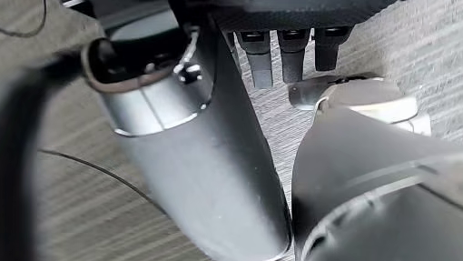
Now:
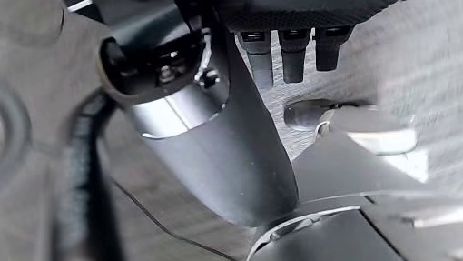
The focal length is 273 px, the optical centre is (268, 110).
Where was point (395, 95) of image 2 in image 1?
[401, 64]
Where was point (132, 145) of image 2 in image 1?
hidden
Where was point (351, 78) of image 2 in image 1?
[356, 52]
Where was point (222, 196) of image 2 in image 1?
moved
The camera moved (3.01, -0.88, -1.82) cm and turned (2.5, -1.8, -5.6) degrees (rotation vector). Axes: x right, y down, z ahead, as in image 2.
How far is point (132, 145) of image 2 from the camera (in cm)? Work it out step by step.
In image 1: hidden, so can't triangulate
Depth: about 67.8 cm
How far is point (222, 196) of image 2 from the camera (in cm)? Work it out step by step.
In image 1: it moved, so can't triangulate
Depth: about 9.5 cm
